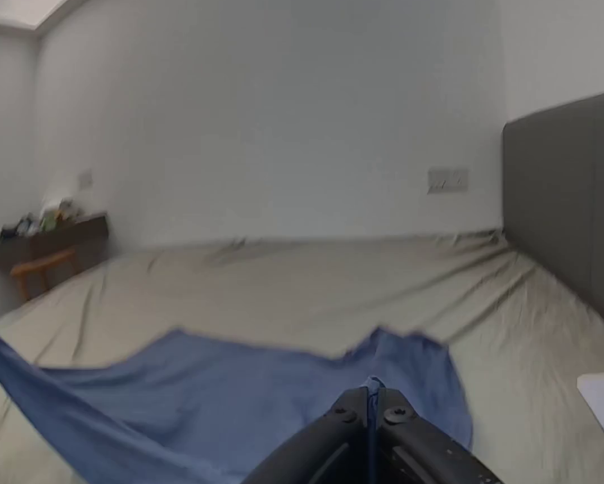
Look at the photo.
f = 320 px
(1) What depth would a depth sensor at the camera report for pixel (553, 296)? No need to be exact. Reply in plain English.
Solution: 60 centimeters from the camera.
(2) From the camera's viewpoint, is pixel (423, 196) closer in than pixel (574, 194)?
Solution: No.
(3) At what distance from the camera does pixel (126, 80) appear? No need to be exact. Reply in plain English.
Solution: About 160 centimeters from the camera.
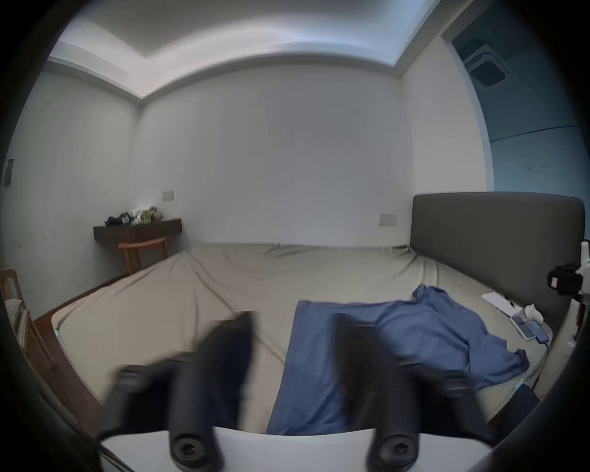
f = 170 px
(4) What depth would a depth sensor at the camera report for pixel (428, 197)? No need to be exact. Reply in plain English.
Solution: 111 centimeters from the camera.
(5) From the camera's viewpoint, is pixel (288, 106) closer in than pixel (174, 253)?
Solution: Yes.
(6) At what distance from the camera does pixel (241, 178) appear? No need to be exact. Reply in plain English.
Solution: About 145 centimeters from the camera.
